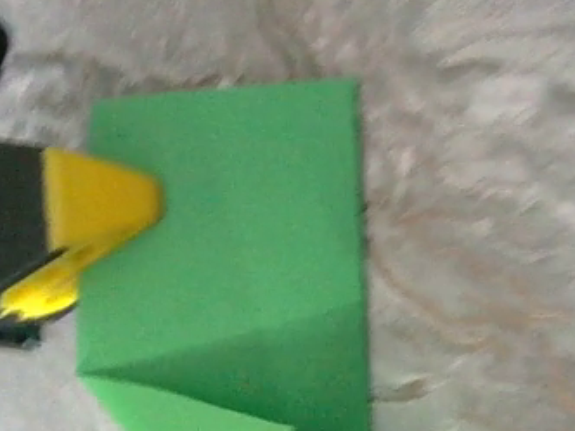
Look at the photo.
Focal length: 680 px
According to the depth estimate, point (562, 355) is 16.8 centimetres from the camera.
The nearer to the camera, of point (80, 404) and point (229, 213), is point (229, 213).
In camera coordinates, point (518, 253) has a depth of 18.2 centimetres.
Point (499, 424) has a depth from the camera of 17.6 centimetres.
